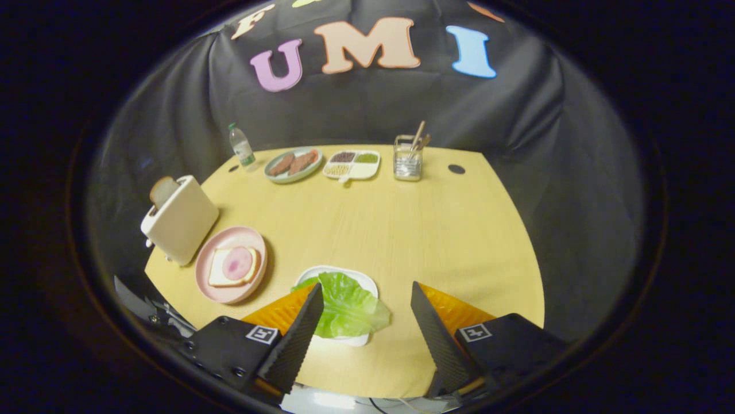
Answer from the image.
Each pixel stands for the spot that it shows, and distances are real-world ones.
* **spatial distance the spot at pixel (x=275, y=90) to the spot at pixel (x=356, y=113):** 401 mm
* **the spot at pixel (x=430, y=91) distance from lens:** 496 mm
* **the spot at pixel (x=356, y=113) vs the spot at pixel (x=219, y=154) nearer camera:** the spot at pixel (x=356, y=113)
